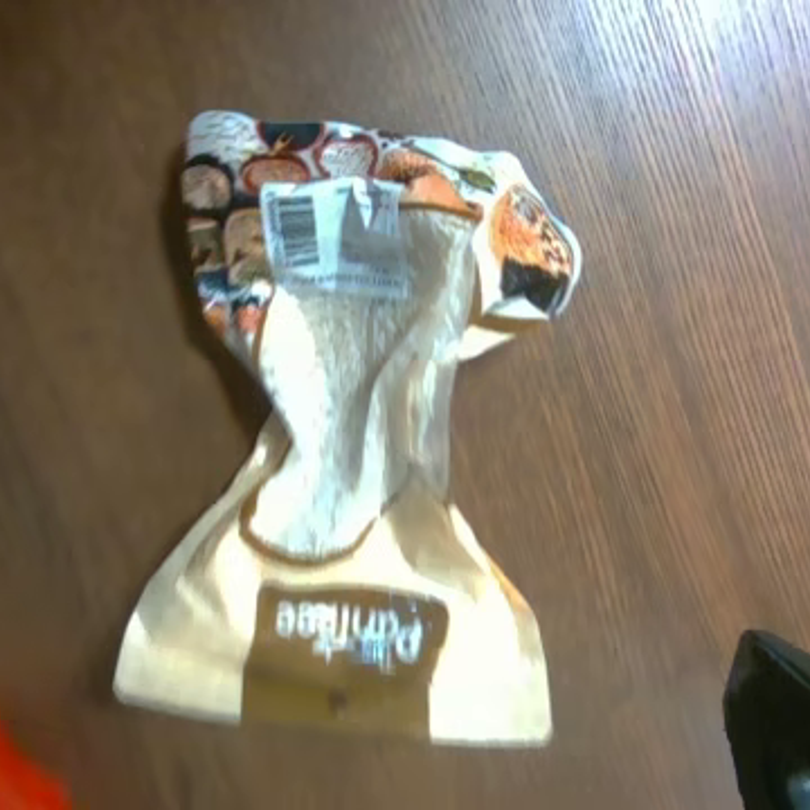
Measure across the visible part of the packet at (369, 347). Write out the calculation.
Real size ≈ 20.4 cm
Opposite edges: (330, 727), (391, 134)
Size in pixels = sqrt((391 - 330)^2 + (727 - 134)^2) = 596 px
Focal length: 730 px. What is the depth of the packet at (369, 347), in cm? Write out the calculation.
Depth = focal length * real size / size in pixels = 730 * 20.4 / 596 = 25.0 cm
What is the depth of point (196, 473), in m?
0.273
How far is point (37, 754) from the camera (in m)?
0.286
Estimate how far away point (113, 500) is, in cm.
27.2
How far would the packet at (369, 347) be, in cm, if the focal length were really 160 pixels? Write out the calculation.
Depth = focal length * real size / size in pixels = 160 * 20.4 / 596 = 5.5 cm
